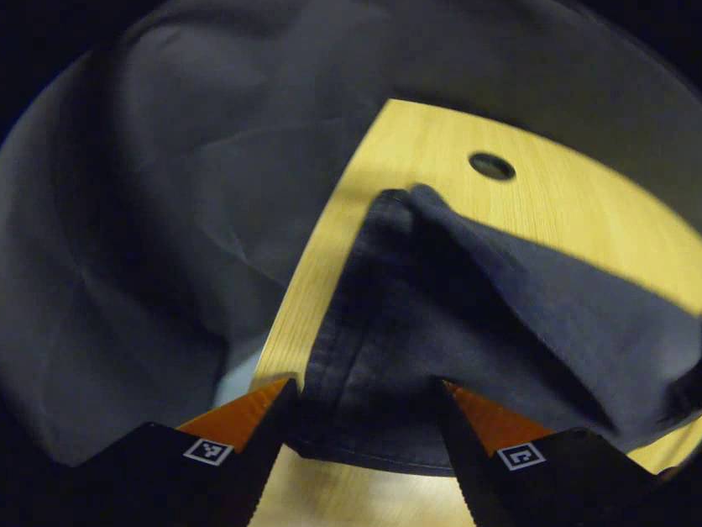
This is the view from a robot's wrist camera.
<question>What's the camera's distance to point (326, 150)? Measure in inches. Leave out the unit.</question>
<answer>19.5</answer>
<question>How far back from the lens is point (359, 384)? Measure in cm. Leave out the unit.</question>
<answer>14.0</answer>
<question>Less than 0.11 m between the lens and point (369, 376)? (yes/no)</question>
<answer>no</answer>
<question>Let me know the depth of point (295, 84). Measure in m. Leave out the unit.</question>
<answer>0.344</answer>
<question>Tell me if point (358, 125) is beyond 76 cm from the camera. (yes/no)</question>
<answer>no</answer>
